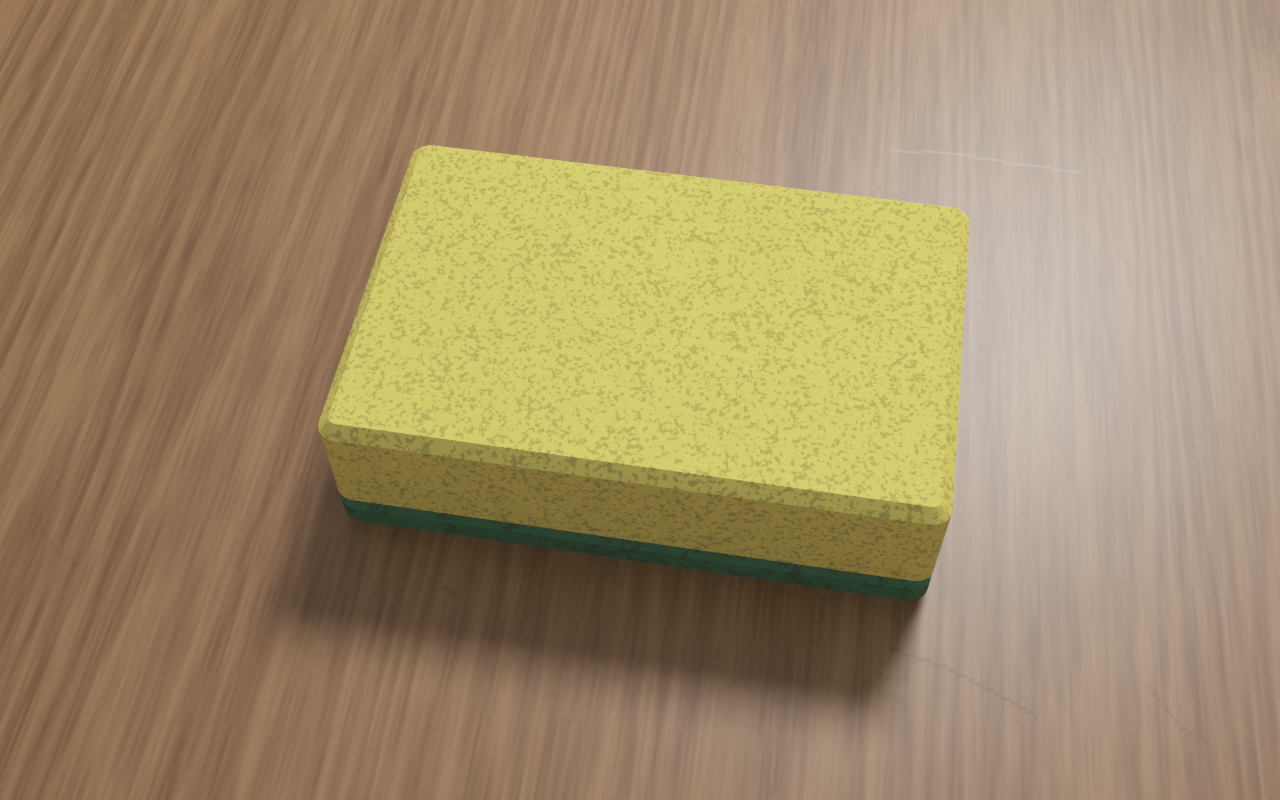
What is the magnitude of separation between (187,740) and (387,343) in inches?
2.81

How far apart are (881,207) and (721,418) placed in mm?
54

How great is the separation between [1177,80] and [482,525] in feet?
0.60

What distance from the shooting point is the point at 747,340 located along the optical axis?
0.25 metres

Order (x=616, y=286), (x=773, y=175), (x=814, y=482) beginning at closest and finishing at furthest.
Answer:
(x=814, y=482)
(x=616, y=286)
(x=773, y=175)

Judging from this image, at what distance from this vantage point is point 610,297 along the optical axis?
0.26 metres

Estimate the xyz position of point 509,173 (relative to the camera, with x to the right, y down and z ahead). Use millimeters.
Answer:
(-24, -41, 272)

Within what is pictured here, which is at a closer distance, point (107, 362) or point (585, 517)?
point (585, 517)

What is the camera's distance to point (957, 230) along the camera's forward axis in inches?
10.38

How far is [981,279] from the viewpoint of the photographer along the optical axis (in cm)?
29.4

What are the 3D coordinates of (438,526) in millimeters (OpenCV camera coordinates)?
(-35, 22, 259)

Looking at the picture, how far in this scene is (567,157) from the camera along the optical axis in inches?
12.34

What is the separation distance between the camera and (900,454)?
0.778 ft

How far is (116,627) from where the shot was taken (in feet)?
0.83

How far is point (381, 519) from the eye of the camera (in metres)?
0.26

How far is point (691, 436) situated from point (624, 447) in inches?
0.43

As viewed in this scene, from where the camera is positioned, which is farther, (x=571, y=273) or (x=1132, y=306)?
(x=1132, y=306)

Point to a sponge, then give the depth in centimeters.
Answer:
[658, 371], 24.7 centimeters
